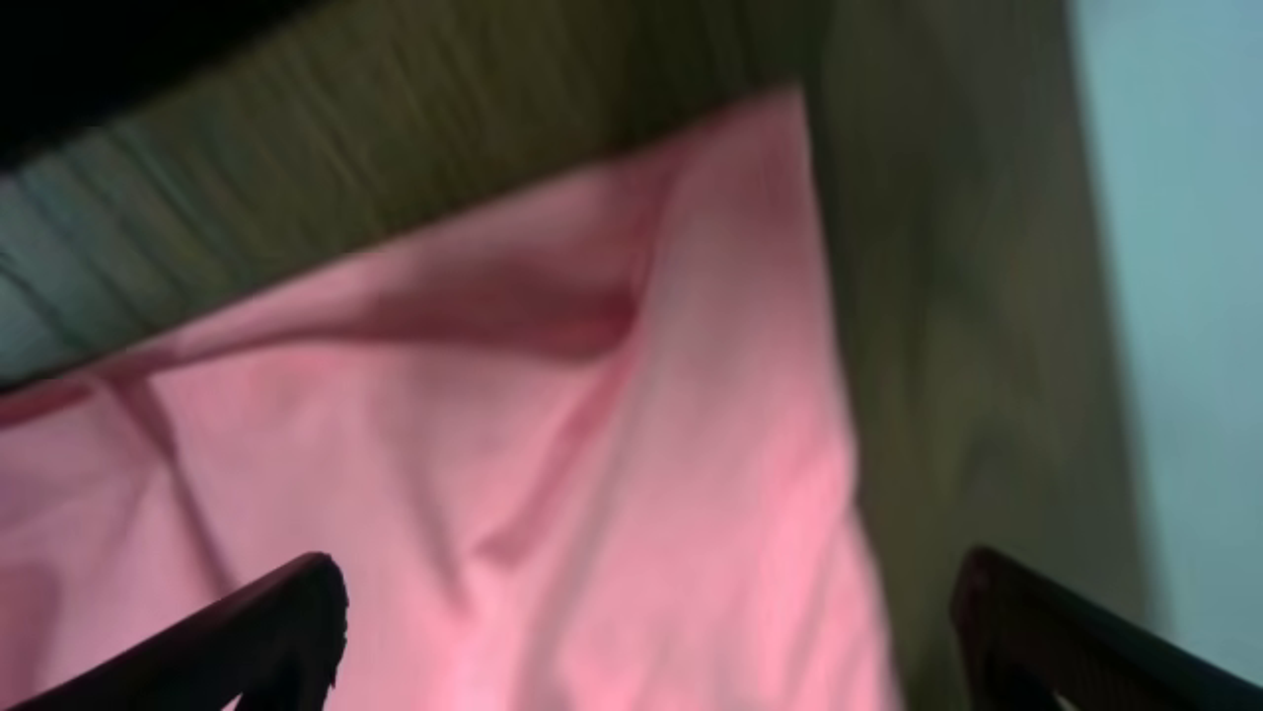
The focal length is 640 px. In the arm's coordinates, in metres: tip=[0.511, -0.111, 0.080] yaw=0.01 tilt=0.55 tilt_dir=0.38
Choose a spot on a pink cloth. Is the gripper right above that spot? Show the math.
Pink cloth: at (520, 413)
Where the gripper would land: (474, 410)
Offset right in the picture ≈ 0.013 m
Offset up in the picture ≈ -0.002 m
Picture right, in the arm's axes = (cos(yaw), sin(yaw)) = (cos(0.01), sin(0.01)) = (1.000, 0.010)
Picture up, in the arm's axes = (-sin(yaw), cos(yaw)) = (-0.010, 1.000)
Move = offset right · picture right + offset up · picture up = 0.013 · (1.000, 0.010) + (-0.002) · (-0.010, 1.000) = (0.013, -0.002) m
Target = tip + move = (0.511, -0.111) + (0.013, -0.002) = (0.524, -0.113) m
Length of the move = √(0.013² + (-0.002)²) = 0.013 m
Lined up (within 0.02 m)? 0.013 < 0.02, so yes
